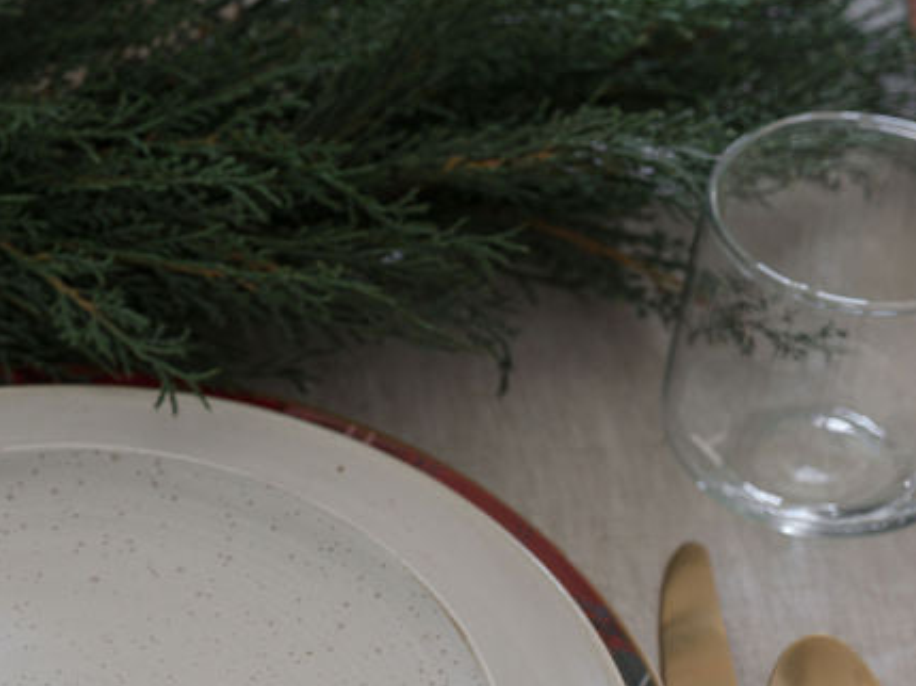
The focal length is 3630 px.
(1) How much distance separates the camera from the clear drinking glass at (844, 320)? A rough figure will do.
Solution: 0.92 m
